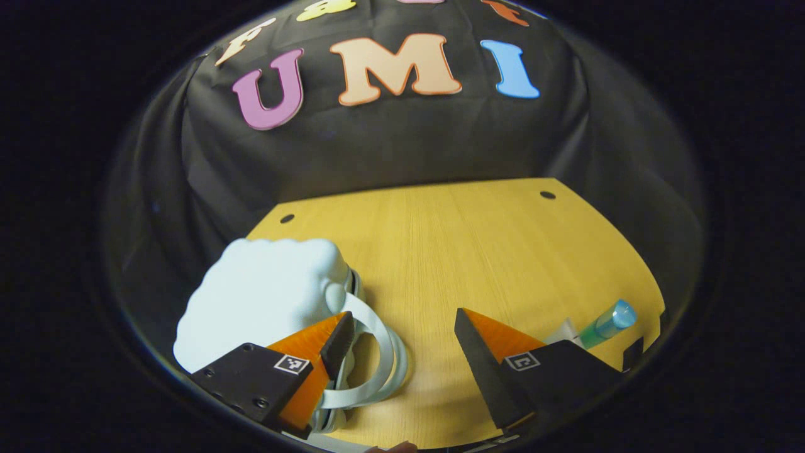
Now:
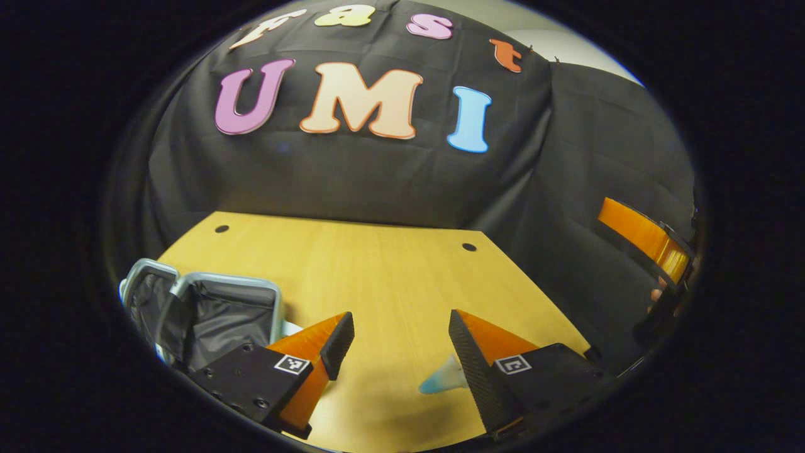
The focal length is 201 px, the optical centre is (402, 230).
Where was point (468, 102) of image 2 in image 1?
[501, 53]
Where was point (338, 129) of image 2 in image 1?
[380, 96]
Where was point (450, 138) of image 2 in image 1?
[499, 87]
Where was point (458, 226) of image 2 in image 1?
[531, 175]
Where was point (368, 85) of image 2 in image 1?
[394, 52]
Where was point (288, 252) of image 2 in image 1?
[363, 225]
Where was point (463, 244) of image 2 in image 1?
[540, 192]
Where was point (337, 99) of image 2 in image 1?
[368, 70]
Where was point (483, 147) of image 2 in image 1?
[534, 92]
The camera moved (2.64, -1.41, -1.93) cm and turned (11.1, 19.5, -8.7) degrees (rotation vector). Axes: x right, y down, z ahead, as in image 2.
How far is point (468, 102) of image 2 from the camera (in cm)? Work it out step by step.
Same point in image 1: (501, 53)
Lens distortion: too large to triangulate
Estimated depth ≈ 52.0 cm
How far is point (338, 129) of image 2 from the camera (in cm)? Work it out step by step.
Same point in image 1: (380, 96)
Lens distortion: too large to triangulate
Estimated depth ≈ 48.2 cm
